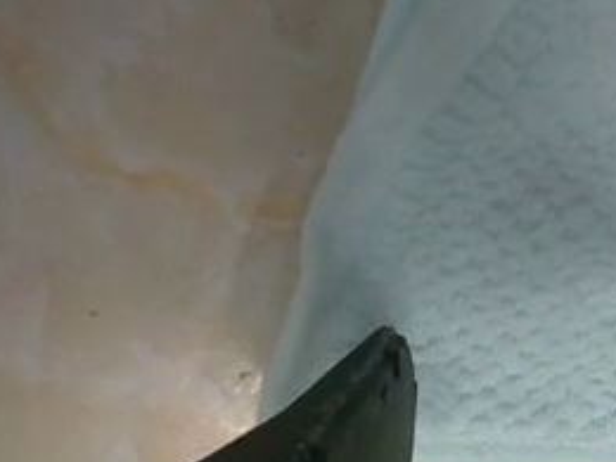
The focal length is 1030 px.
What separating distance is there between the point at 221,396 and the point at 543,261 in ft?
0.176

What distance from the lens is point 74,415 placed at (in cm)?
16.2

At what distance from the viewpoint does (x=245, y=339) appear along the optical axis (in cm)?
15.8

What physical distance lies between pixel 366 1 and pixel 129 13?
0.027 m

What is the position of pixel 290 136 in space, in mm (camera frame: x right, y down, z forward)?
(-2, -12, 137)

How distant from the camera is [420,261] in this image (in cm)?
15.1

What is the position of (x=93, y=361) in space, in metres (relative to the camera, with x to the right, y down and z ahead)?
(-0.029, 0.018, 0.156)

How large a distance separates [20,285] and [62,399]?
22 millimetres

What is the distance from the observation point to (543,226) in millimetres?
151

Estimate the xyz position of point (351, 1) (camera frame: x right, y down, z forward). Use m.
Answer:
(0.006, -0.028, 0.127)

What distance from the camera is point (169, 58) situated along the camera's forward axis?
5.06 inches

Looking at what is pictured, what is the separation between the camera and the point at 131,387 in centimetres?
16.0

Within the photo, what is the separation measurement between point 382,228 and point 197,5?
1.62 inches

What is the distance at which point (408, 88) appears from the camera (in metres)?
0.135

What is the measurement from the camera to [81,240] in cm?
14.3

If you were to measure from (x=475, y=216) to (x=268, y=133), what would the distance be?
0.033 meters

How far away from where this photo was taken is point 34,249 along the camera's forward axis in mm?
143
